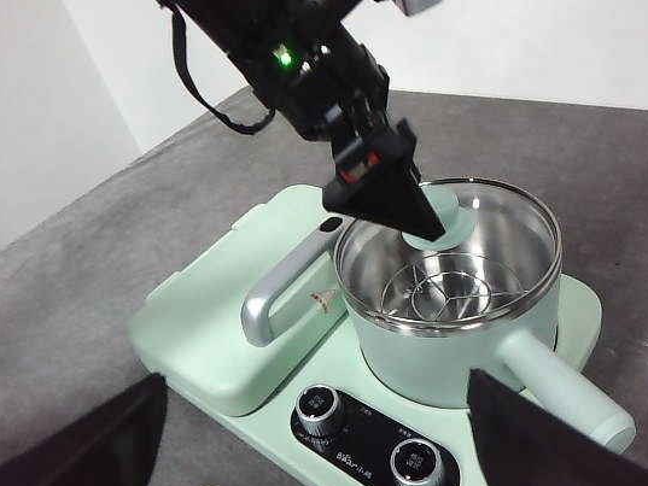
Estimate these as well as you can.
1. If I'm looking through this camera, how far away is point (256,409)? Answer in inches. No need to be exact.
17 inches
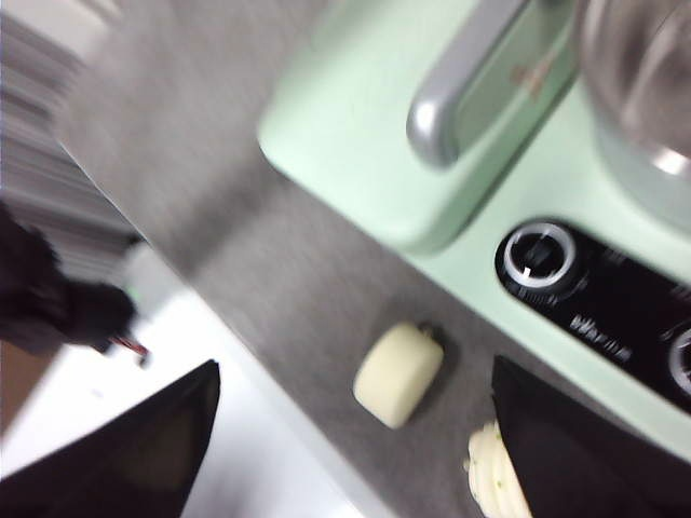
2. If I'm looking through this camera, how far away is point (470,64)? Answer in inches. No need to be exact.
9 inches
